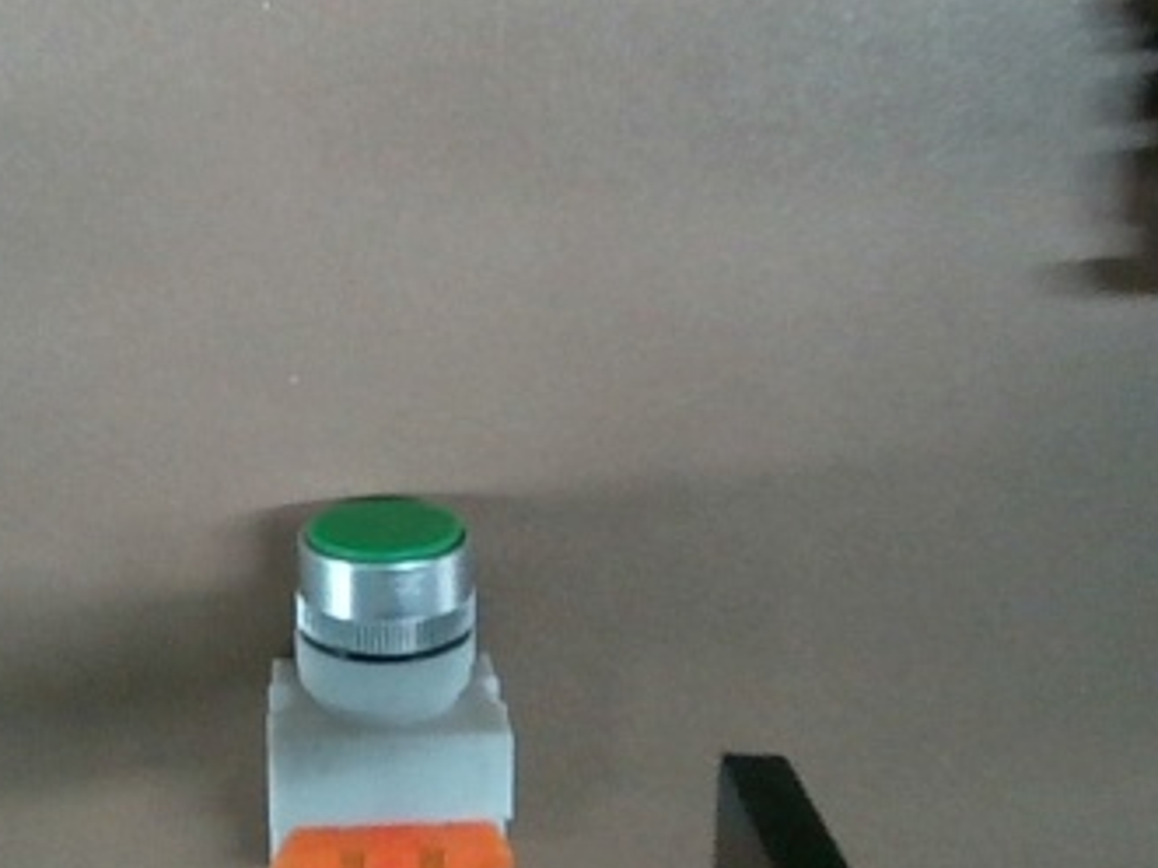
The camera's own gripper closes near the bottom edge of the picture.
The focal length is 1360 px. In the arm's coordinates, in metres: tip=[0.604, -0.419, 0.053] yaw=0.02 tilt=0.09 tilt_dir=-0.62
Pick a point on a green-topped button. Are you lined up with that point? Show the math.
Green-topped button: at (390, 526)
Going straight down, the gripper lands at: (319, 715)
Error right in the image ≈ 0.011 m
Error up in the image ≈ 0.024 m
Image right, in the arm's axes = (cos(yaw), sin(yaw)) = (cos(0.02), sin(0.02)) = (1.000, 0.020)
Image up, in the arm's axes = (-sin(yaw), cos(yaw)) = (-0.020, 1.000)
Move = error right · image right + error up · image up = 0.011 · (1.000, 0.020) + 0.024 · (-0.020, 1.000) = (0.011, 0.024) m
New position = tip + move = (0.604, -0.419) + (0.011, 0.024) = (0.615, -0.395) m
Distance to move = √(0.011² + 0.024²) = 0.026 m
Lined up (within 0.02 m)? 0.026 ≥ 0.02, so no
